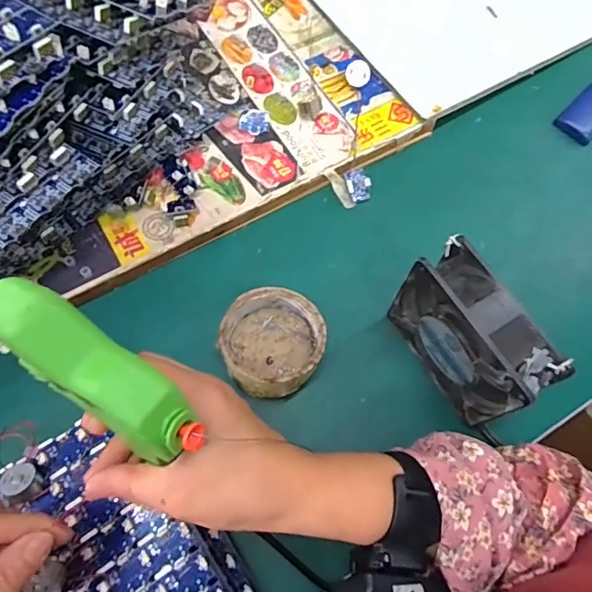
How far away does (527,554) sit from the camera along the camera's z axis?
0.288 meters

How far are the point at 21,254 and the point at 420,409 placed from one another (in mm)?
368

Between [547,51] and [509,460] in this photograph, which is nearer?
[509,460]

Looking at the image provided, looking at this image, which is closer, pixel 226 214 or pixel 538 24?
pixel 226 214

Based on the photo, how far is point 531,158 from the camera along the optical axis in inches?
20.34

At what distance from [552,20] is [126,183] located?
1.713 feet

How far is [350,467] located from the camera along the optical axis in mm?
283

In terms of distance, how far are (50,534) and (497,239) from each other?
439 mm

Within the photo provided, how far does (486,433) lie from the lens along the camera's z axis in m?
0.413

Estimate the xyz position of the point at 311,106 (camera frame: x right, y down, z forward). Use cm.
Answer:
(1.5, -18.8, 47.9)

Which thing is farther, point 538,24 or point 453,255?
point 538,24

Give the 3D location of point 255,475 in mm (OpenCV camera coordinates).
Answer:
(-21, 91, 248)

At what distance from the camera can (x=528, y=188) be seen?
1.656 ft

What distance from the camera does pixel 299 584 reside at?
0.377 m

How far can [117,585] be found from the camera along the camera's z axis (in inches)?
12.74

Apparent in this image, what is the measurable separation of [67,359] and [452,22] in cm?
57.1

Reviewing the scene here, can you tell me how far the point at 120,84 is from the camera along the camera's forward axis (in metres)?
0.376

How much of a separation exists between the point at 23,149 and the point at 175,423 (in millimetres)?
245

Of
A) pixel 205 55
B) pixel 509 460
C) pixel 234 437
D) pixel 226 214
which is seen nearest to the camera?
pixel 234 437

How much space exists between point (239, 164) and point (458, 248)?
0.760 feet

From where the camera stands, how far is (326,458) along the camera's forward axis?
285 mm

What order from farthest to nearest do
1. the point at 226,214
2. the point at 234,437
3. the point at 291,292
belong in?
the point at 226,214 > the point at 291,292 > the point at 234,437

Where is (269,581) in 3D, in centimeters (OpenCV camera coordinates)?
(-2.1, 21.8, 37.2)
